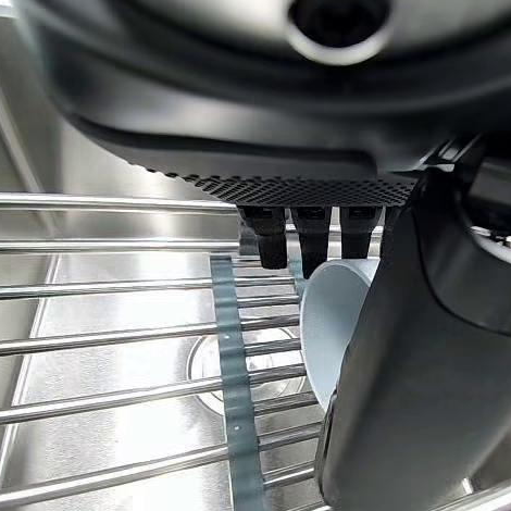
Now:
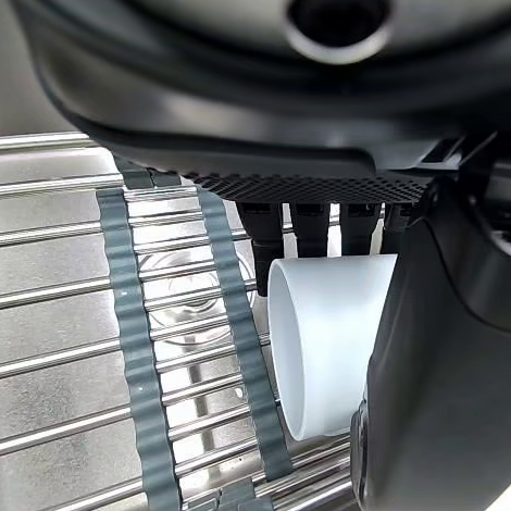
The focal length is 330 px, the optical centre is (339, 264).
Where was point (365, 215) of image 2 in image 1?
on the gripper
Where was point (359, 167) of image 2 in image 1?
on the gripper
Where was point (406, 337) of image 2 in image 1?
on the gripper
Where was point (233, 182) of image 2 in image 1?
on the gripper
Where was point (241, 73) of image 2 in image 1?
on the gripper
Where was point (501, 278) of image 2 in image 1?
on the gripper
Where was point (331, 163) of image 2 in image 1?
on the gripper
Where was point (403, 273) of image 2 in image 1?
on the gripper
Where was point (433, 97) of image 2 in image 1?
on the gripper
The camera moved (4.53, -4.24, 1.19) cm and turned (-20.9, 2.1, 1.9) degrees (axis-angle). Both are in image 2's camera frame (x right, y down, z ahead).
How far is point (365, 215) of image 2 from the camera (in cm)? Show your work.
In image 1: it moves with the camera, so can't triangulate
Depth ≈ 13.8 cm
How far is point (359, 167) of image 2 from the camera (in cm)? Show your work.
In image 1: it moves with the camera, so can't triangulate
Depth ≈ 6.4 cm
